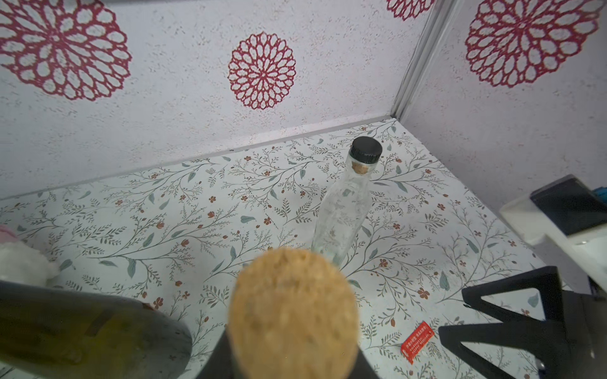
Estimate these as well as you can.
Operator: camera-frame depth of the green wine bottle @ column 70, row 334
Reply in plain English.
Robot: The distance between the lens and the green wine bottle @ column 70, row 334 is 6.3 inches.
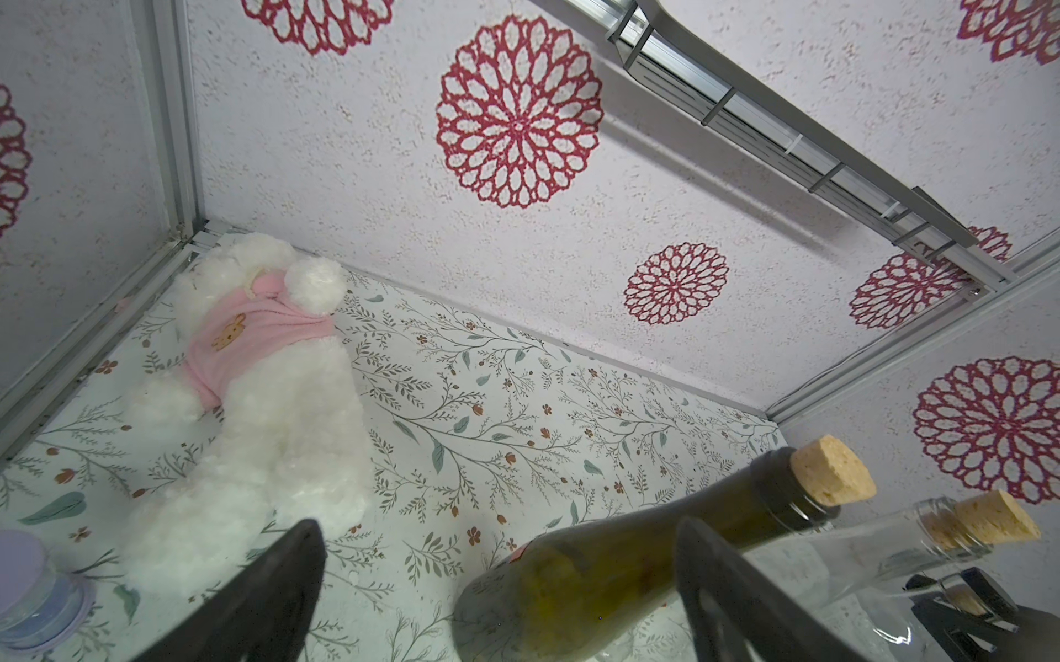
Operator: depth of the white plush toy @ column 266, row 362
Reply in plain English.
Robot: The distance between the lens and the white plush toy @ column 266, row 362 is 12.5 inches.
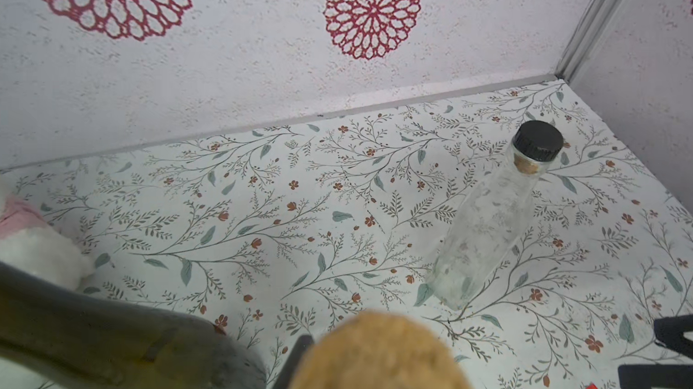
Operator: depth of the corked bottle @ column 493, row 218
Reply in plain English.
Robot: The distance between the lens and the corked bottle @ column 493, row 218 is 10.5 inches.
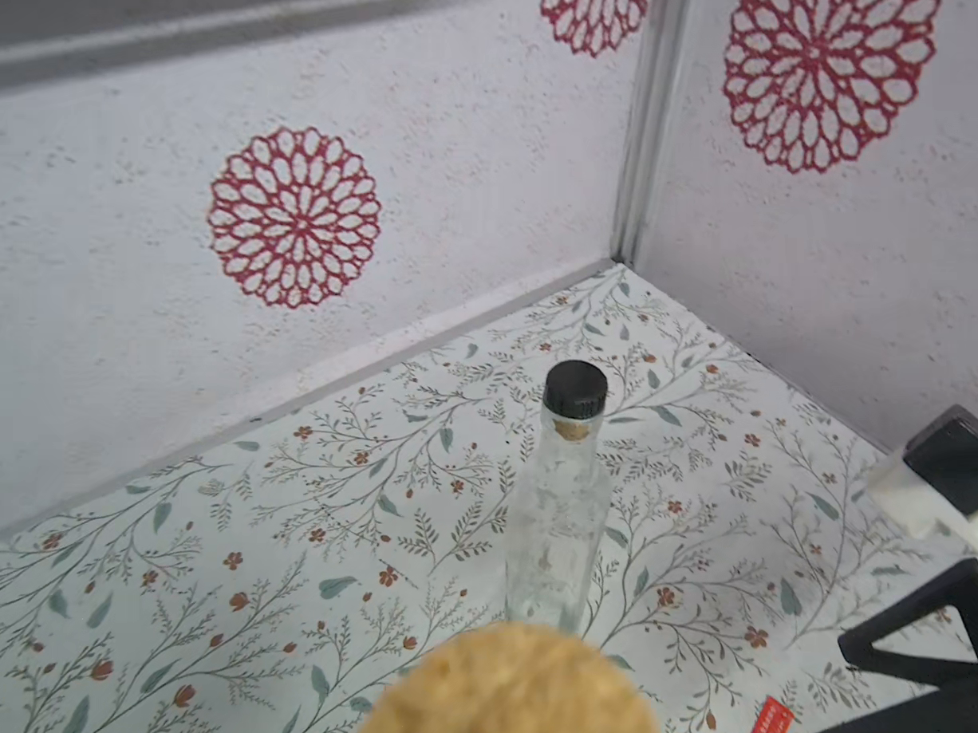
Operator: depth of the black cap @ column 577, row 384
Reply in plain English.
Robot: The distance between the lens and the black cap @ column 577, row 384 is 9.6 inches.
